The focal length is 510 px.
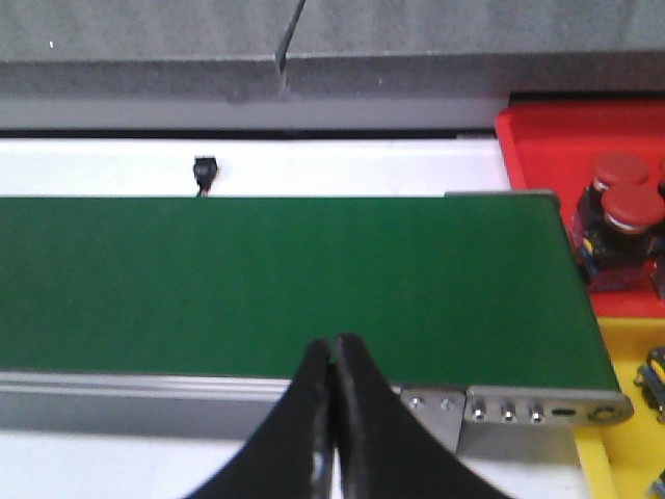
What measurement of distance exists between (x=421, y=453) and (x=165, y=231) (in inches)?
12.64

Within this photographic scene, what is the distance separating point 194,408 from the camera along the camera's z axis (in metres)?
0.298

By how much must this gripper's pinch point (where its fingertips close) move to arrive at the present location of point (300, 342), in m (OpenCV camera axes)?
(-0.019, 0.027, 0.172)

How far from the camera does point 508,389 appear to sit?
25.8 centimetres

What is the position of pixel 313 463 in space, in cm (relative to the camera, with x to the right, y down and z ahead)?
(-0.2, 3.0, 6.8)

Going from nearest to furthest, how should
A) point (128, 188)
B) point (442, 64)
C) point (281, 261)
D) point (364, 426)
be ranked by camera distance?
point (364, 426) < point (281, 261) < point (442, 64) < point (128, 188)

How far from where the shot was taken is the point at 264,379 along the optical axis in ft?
0.902

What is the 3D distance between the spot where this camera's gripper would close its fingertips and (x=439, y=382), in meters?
0.163

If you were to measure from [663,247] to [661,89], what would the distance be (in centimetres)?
17.1

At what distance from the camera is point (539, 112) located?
1.631 feet

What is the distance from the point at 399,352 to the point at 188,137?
1.295 ft

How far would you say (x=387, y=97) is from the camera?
0.508 metres

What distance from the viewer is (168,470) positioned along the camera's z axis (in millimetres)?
313

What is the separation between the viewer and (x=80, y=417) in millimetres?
326

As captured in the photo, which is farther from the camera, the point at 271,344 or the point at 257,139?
the point at 257,139

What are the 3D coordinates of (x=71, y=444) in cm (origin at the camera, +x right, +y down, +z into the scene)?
(-16.5, 13.2, 33.0)

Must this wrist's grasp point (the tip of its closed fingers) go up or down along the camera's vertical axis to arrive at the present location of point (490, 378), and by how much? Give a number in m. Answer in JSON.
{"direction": "down", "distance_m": 0.041}

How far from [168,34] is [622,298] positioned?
0.480 metres

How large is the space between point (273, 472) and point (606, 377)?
0.245 m

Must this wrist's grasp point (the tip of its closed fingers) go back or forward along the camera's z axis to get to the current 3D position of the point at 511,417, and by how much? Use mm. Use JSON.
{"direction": "forward", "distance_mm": 146}

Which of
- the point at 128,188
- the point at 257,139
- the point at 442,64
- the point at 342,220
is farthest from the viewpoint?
the point at 257,139

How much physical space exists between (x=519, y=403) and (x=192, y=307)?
19.1 cm

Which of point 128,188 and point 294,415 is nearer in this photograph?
point 294,415

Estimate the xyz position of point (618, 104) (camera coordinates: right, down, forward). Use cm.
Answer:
(27.4, -12.6, 49.0)

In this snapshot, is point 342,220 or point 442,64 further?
point 442,64

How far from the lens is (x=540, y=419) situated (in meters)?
0.261

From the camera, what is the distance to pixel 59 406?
320 millimetres
